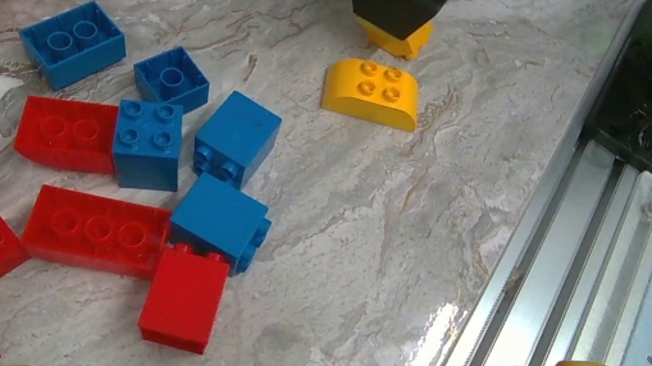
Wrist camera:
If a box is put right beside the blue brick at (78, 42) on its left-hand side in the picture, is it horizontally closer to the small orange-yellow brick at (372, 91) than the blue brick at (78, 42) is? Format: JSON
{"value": "no"}

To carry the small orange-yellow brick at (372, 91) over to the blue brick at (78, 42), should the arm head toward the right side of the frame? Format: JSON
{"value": "no"}

